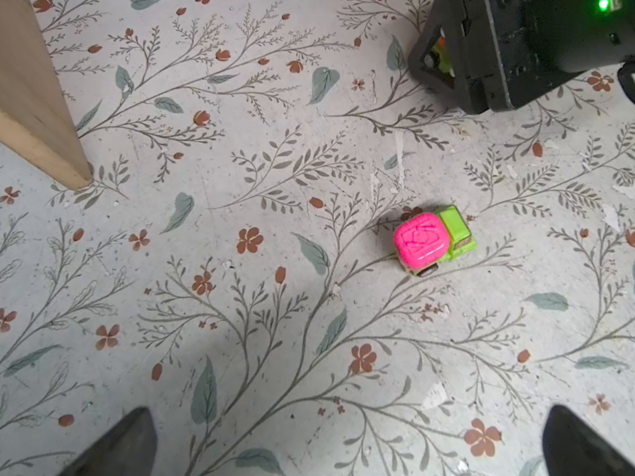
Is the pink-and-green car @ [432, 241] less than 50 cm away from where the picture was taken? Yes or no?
Yes
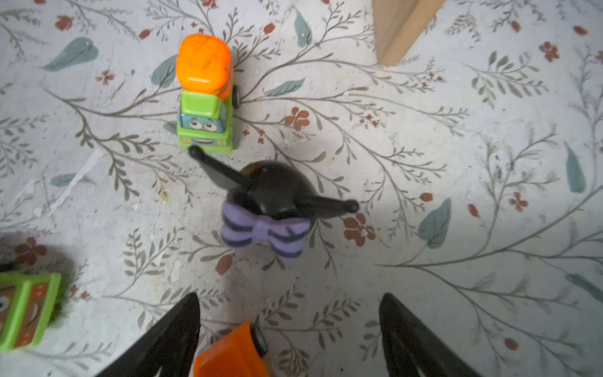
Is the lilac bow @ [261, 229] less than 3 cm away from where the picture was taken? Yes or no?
No
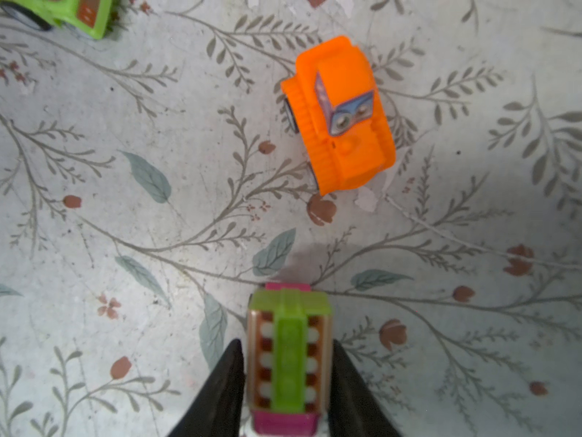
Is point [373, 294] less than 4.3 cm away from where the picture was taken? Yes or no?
No
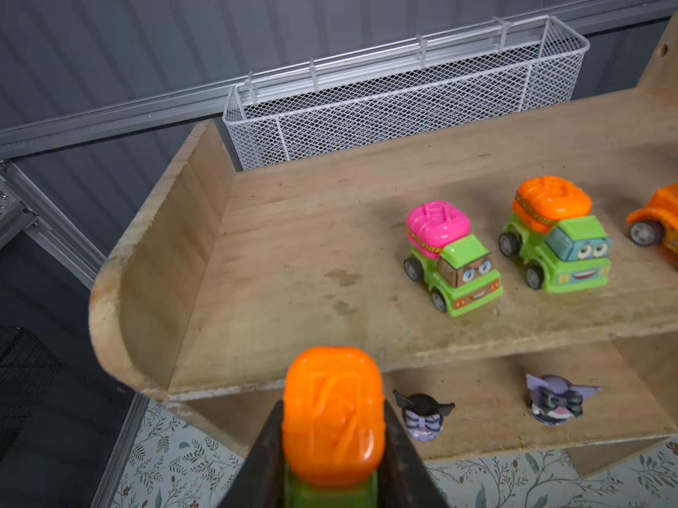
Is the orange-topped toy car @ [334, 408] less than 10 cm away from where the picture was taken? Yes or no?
Yes
